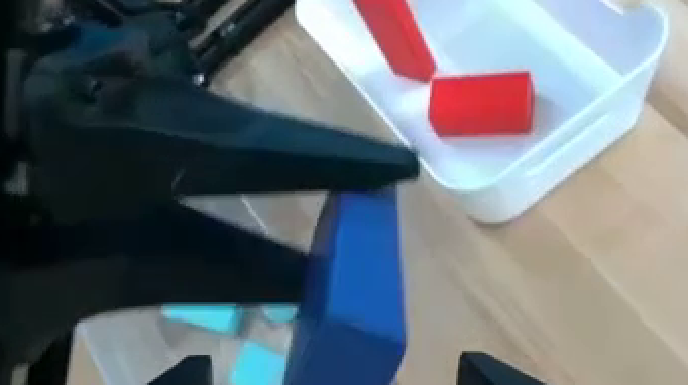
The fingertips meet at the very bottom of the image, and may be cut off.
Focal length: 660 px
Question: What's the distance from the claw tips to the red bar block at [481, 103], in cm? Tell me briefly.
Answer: 34.3cm from the fingertips.

